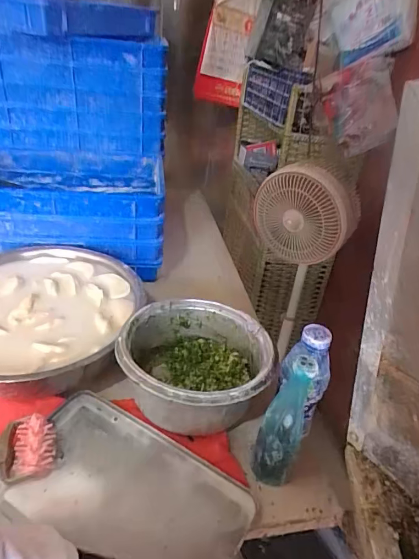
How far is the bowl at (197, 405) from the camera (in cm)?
68.7
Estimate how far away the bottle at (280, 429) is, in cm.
55.2
